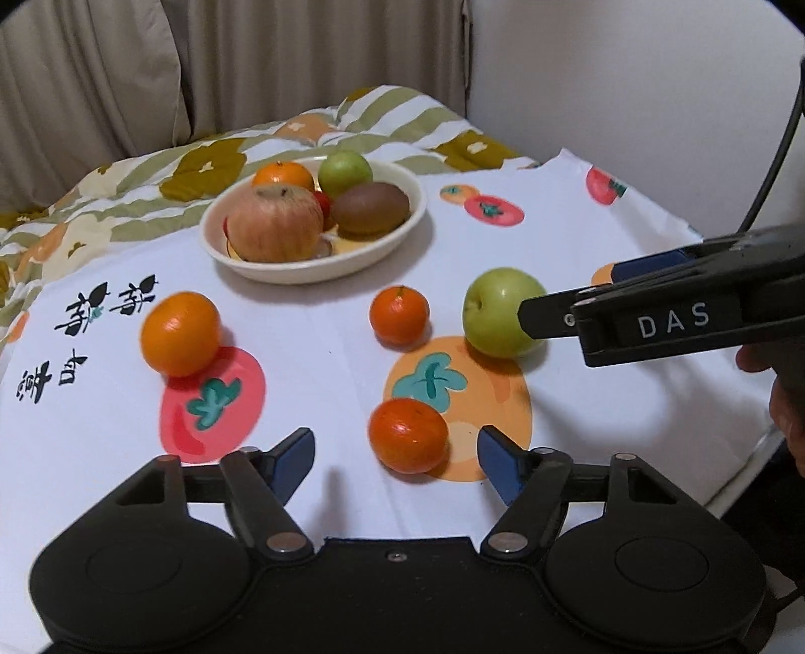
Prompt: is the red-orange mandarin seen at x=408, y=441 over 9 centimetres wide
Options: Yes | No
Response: No

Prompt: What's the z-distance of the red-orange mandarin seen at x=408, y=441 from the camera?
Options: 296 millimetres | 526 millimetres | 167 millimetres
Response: 167 millimetres

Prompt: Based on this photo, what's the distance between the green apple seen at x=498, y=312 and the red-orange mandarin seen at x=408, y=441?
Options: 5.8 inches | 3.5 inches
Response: 3.5 inches

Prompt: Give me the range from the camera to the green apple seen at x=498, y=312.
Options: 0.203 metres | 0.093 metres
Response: 0.203 metres

